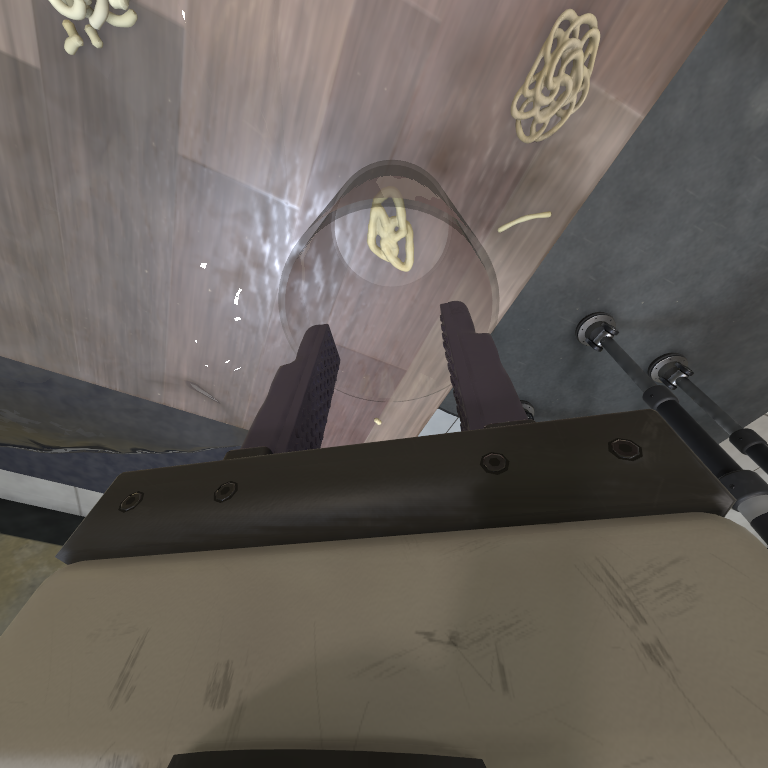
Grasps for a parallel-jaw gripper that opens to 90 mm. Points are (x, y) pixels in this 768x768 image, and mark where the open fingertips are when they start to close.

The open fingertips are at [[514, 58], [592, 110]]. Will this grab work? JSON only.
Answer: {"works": true}

